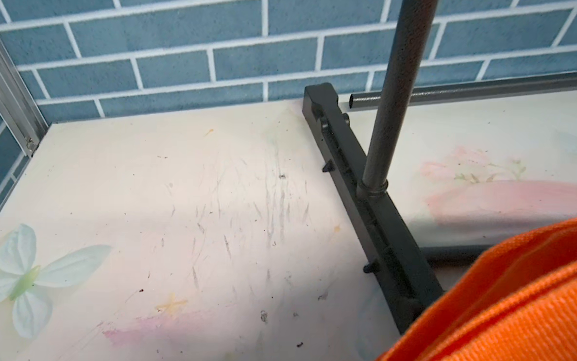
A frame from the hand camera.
pixel [396, 179] depth	30.3 centimeters
distance between pixel [296, 315] and pixel [309, 315]	0.8 centimeters
closest between pixel [122, 100] and pixel [296, 315]	pixel [296, 315]
